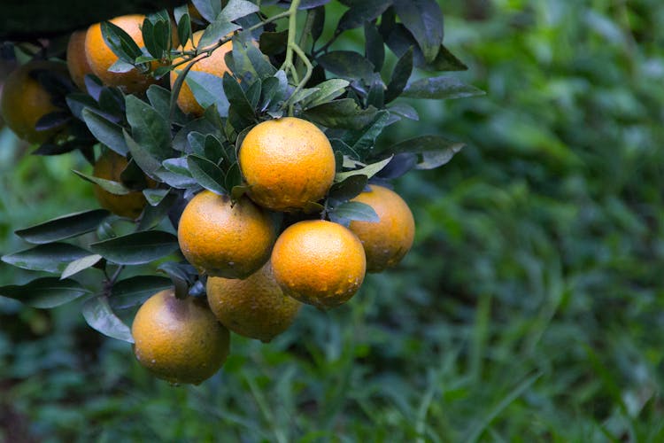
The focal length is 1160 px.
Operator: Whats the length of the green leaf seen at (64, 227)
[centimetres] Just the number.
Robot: 7.3
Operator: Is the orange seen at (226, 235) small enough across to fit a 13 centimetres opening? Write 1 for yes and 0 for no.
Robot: 1
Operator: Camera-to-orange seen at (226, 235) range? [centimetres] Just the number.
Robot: 79.2
